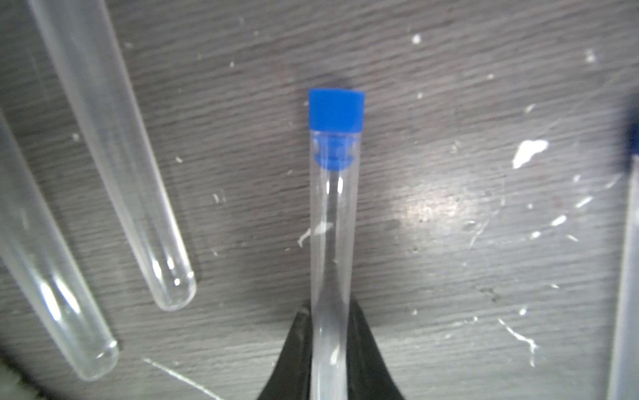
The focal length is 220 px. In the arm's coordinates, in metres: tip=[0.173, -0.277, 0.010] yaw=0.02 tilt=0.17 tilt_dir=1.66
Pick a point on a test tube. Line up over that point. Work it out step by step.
Test tube: pixel (74, 22)
Where the gripper would land: (323, 320)
Gap right in the image ≈ -0.072 m
Gap up in the image ≈ 0.101 m
Image right, in the arm's axes = (cos(yaw), sin(yaw)) = (cos(0.02), sin(0.02)) = (1.000, 0.020)
Image up, in the arm's axes = (-sin(yaw), cos(yaw)) = (-0.020, 1.000)
Move = gap right × image right + gap up × image up = -0.072 × (1.000, 0.020) + 0.101 × (-0.020, 1.000) = (-0.074, 0.100) m
Target = tip + move = (0.173, -0.277) + (-0.074, 0.100) = (0.099, -0.177) m
Length of the move = √((-0.074)² + 0.100²) = 0.124 m
Lined up to begin with (within 0.02 m)? 0.124 ≥ 0.02, so no
